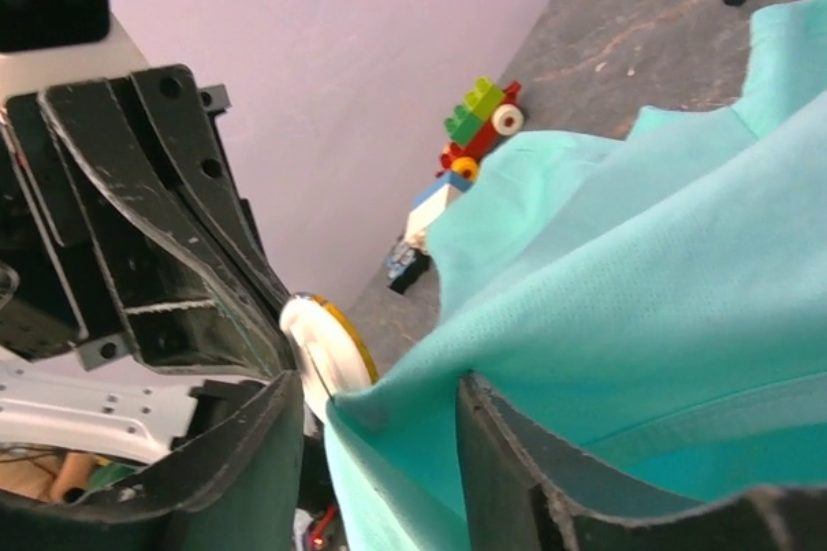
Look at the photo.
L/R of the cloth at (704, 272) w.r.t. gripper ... right
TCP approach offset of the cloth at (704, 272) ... 0.8 in
